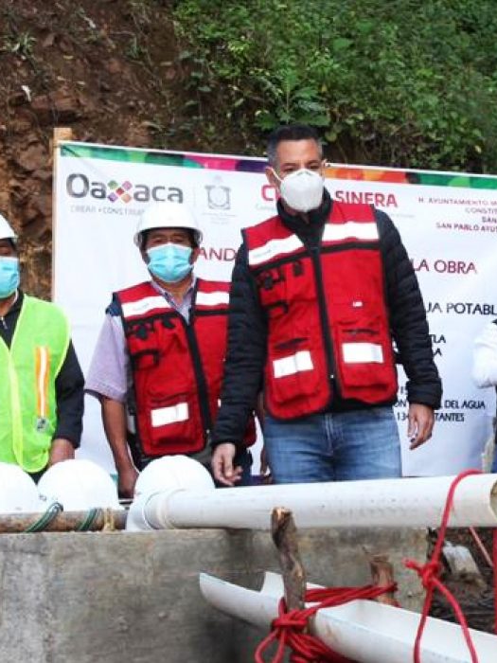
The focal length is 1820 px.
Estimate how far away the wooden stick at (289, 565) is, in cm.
406.2
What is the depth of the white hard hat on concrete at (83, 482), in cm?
535.2
